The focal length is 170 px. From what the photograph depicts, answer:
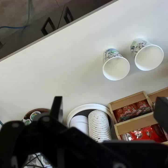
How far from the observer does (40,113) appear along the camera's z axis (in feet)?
2.42

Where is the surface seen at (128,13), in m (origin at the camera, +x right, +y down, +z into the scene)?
(0.145, -0.233, 0.571)

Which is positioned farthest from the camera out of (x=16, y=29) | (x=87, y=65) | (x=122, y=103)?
(x=16, y=29)

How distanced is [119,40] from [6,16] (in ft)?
3.83

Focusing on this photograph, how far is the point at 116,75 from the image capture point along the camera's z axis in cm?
58.7

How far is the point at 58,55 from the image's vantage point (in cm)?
64.5

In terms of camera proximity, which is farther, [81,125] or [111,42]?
[81,125]

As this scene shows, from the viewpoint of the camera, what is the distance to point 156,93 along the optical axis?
0.74 meters

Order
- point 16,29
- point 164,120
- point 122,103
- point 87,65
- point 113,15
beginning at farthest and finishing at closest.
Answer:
point 16,29, point 122,103, point 87,65, point 113,15, point 164,120

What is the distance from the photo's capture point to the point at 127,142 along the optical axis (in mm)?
98

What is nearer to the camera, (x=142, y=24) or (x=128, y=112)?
(x=142, y=24)

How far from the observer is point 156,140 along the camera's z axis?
0.61 meters

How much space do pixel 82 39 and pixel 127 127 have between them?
0.36 m

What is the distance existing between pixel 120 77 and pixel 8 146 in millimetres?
522

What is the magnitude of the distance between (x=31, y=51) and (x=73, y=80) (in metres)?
0.20

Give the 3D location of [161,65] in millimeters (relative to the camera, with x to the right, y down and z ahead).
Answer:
(304, -72, 687)

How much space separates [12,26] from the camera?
144.3 centimetres

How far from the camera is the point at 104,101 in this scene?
0.78 m

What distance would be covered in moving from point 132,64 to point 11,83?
500 mm

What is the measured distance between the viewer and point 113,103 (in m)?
0.78

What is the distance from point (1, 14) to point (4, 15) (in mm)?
27

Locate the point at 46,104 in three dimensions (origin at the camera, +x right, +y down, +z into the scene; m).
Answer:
(-0.172, 0.092, 0.776)

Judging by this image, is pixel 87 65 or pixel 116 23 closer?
pixel 116 23
